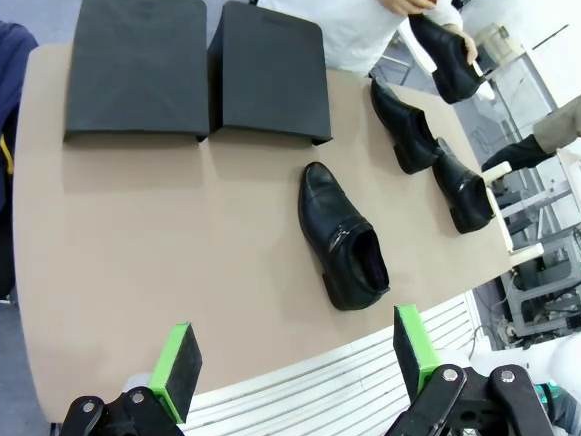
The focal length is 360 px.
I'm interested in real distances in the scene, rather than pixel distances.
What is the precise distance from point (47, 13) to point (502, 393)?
2125 mm

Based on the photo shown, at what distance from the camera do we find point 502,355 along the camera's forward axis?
2.701 feet

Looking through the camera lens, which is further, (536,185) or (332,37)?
(536,185)

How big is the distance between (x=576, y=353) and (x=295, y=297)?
68.6 cm

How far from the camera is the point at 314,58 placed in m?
0.654

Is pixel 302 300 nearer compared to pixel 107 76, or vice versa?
pixel 107 76

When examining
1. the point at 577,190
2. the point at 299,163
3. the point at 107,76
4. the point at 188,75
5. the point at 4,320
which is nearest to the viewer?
the point at 107,76

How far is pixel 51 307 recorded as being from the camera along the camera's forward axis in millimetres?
388

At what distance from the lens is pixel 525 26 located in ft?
9.436

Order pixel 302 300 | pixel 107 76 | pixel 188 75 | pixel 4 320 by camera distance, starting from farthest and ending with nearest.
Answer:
1. pixel 4 320
2. pixel 302 300
3. pixel 188 75
4. pixel 107 76

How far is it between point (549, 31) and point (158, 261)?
407.2 cm

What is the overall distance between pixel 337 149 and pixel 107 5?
51.9cm

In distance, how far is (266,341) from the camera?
0.525 meters

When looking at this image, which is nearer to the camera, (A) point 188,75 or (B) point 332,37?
(A) point 188,75

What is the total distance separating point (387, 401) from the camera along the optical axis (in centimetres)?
75.2

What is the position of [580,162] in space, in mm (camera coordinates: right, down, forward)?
(1966, -379, 1885)

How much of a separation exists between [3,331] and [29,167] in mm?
999

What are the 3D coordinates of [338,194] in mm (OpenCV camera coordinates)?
(83, -41, 627)

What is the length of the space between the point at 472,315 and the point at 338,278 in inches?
26.89

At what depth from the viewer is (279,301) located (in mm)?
560

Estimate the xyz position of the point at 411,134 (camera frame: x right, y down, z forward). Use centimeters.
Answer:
(27.6, -19.1, 78.6)

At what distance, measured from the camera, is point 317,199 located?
2.027ft

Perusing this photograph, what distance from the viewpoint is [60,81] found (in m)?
0.482
